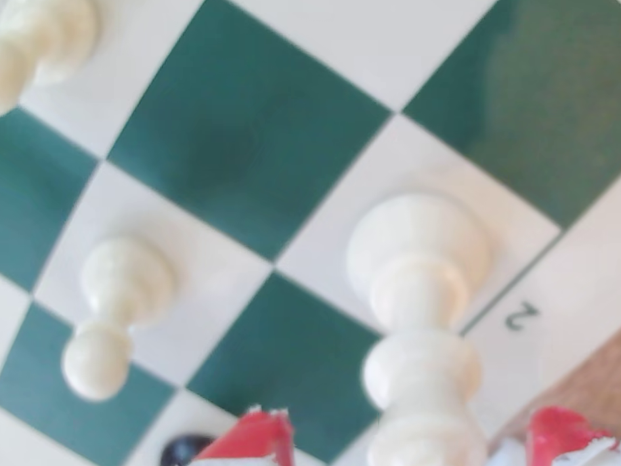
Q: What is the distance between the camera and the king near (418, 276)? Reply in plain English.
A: 13.0 cm, roughly.
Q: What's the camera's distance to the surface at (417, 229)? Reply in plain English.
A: Somewhere near 13.7 cm.
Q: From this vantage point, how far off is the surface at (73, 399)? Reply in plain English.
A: 17.0 cm from the camera.
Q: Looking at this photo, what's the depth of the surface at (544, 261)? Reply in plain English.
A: 14.4 cm from the camera.
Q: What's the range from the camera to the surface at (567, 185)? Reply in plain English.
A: 13.6 cm from the camera.
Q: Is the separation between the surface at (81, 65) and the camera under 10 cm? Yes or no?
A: No.
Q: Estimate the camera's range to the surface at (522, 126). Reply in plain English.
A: 13.1 cm, roughly.
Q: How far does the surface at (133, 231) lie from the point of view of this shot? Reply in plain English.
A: It's 14.8 cm away.
